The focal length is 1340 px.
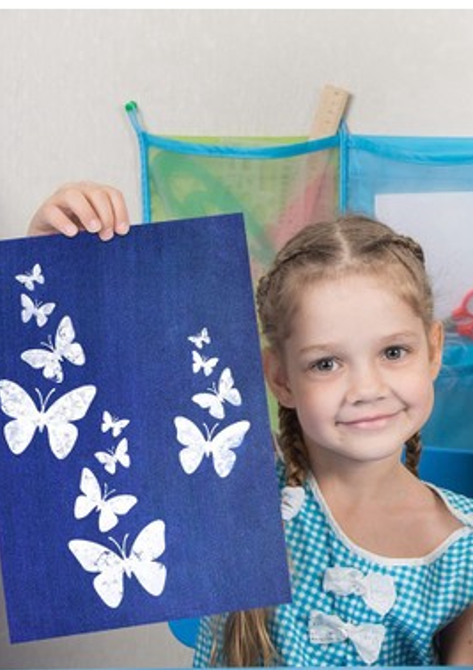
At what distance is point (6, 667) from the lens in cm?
198

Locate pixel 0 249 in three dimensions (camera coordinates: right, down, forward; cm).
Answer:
(-15, -6, 88)

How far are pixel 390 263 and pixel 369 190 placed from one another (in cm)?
75

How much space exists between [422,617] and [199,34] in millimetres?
1004

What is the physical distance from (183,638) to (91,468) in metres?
0.53

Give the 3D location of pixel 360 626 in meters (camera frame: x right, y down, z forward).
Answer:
(0.10, 0.24, 1.11)

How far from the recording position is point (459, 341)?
1861 millimetres

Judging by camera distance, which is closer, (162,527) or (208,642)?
(162,527)

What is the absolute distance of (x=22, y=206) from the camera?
6.16ft

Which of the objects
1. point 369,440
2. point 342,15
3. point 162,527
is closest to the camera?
point 162,527

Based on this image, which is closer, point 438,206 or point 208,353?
point 208,353

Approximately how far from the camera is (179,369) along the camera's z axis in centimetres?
90

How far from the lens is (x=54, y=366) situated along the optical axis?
89cm

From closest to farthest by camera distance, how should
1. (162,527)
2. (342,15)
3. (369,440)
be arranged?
(162,527), (369,440), (342,15)

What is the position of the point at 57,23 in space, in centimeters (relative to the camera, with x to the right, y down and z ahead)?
(-25, -43, 185)

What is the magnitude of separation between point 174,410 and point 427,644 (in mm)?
356

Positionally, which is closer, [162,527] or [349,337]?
[162,527]

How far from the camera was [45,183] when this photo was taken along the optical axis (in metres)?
1.88

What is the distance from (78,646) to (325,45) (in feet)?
3.08

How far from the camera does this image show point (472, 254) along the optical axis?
1854 mm

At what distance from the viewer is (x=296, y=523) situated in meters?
1.15

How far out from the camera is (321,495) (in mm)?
1161

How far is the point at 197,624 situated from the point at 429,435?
24.9 inches
